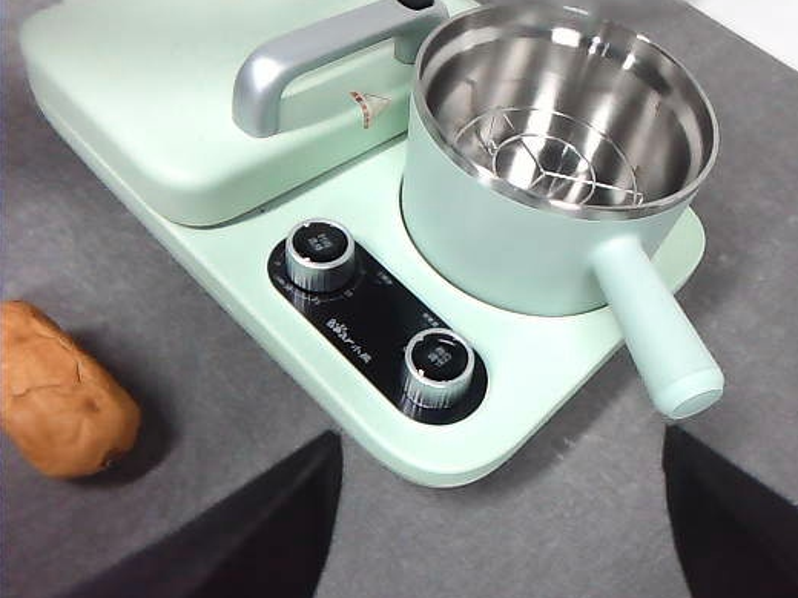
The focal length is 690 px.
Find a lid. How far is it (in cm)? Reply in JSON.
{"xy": [132, 62], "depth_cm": 37.1}
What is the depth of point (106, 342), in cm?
37.2
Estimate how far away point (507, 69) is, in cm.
38.7
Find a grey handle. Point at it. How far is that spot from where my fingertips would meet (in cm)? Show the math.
Where the fingertips would meet: at (507, 452), depth ≈ 12.3 cm
Grey handle: at (405, 19), depth ≈ 37.9 cm
Ahead = object depth - fingertip depth = 37.9 - 12.3 = 25.6 cm
Right of the fingertips ≈ -5.3 cm
Down from the fingertips ≈ -17.5 cm
Distance = √(ahead² + right² + down²) = √(25.6² + (-5.3)² + (-17.5)²) = 31.5 cm
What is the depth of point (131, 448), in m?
0.342
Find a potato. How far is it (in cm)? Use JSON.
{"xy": [71, 419], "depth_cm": 30.3}
